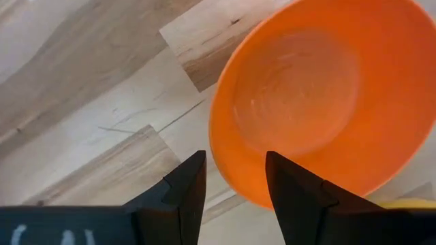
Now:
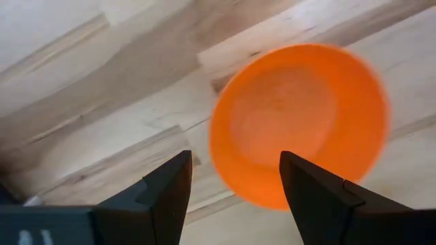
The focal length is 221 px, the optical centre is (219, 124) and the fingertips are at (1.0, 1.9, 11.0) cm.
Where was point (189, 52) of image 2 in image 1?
[148, 29]
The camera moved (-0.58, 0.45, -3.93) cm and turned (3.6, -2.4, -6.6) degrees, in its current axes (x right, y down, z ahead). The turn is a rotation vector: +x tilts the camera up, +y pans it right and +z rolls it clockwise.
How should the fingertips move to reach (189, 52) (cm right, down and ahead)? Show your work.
Same point in image 1: (148, 29)
Lens distortion: small
With the camera's turn undone = (148, 29) rotated by (-3.6, 2.4, 6.6) degrees = (170, 39)
Shift in x = 170 − 189 = -19 px
Pixels from centre = 170 − 219 = -49 px
Depth = (focal length × move right − pixels from centre × move ahead) / shift = (221 × (-0.58) − (-49) × (-3.93)) / (-19) = (-128.18 − 192.57) / (-19) = -320.75 / (-19) = 16.9 cm
Right of the camera = (x − centre x) × depth / focal length = (189 − 219) × 16.9 / 221 = -2.3 cm
Down from the camera = (y − centre y) × depth / focal length = (52 − 124) × 16.9 / 221 = -5.5 cm
From the fingertips = (right, down, depth) − fingertips = (-2.3, -5.5, 16.9) − (1.0, 1.9, 11.0) = (-3.3, -7.4, 5.9) cm
If I closed now, would that point be between the fingertips? no
